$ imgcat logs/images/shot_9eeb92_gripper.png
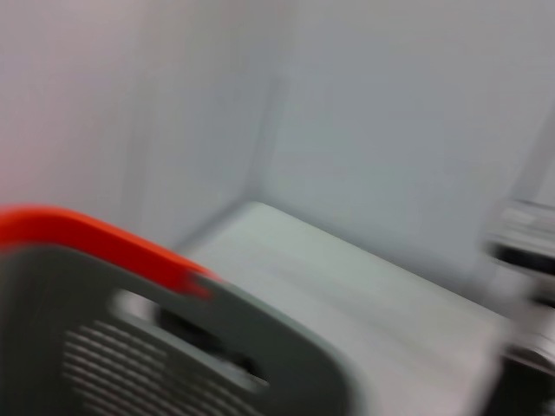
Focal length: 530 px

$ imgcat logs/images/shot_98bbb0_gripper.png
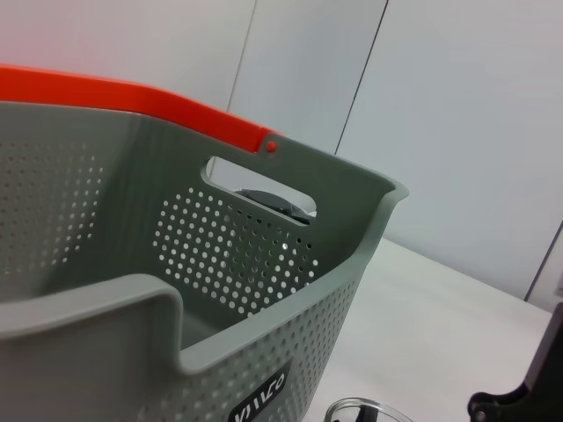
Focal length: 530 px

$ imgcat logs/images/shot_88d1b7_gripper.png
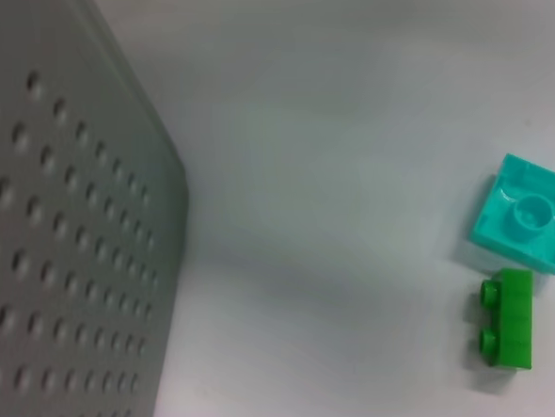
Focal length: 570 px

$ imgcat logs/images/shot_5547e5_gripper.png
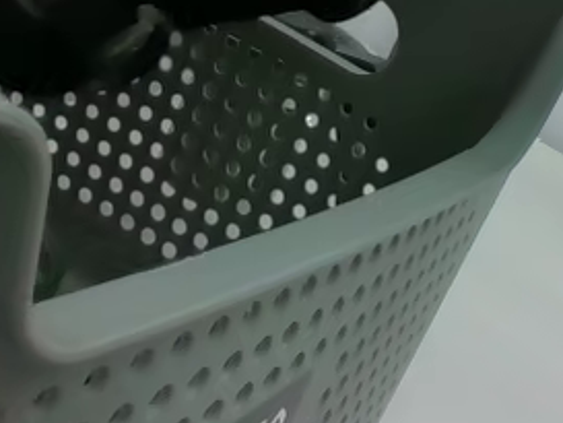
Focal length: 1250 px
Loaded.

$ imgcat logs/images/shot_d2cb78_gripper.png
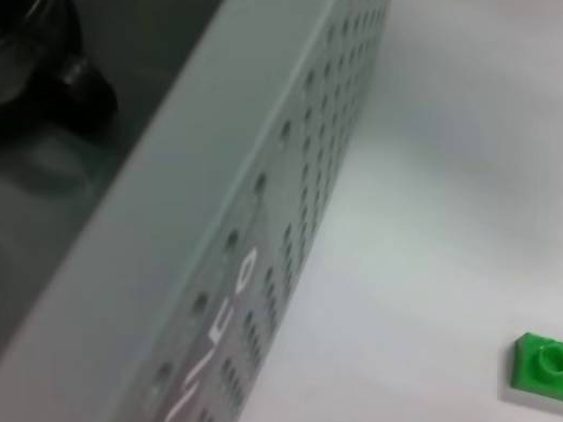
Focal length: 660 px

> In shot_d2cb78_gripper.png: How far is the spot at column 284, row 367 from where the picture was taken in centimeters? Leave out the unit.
20.6
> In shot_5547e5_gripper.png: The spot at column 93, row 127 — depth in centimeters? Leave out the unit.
46.0
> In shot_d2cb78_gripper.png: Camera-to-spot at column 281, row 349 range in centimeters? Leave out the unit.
20.9
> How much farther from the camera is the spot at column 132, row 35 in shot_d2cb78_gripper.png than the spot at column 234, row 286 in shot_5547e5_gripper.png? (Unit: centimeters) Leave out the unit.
6.4
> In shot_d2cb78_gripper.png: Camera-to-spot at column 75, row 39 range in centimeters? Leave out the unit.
22.9
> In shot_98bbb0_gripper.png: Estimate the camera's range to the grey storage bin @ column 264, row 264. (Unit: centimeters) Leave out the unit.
45.0
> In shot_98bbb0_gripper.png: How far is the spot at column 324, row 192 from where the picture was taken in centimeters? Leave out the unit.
41.6
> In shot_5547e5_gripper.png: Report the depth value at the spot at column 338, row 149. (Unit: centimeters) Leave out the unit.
41.6
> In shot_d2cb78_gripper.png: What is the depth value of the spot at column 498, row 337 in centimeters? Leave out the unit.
21.1
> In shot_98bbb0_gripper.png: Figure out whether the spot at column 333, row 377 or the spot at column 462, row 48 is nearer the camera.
spot at column 333, row 377
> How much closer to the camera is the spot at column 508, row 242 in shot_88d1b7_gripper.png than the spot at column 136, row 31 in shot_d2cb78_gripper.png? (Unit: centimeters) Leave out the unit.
6.3
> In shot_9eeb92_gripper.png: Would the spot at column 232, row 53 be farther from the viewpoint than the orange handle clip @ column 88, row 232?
Yes.
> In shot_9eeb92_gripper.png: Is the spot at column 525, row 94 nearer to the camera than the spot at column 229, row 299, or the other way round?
spot at column 229, row 299
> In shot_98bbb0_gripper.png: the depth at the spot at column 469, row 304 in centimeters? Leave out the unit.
75.8
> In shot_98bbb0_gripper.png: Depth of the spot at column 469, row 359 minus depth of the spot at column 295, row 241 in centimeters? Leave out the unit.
16.4
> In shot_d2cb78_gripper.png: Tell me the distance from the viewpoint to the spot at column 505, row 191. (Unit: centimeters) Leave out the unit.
23.2
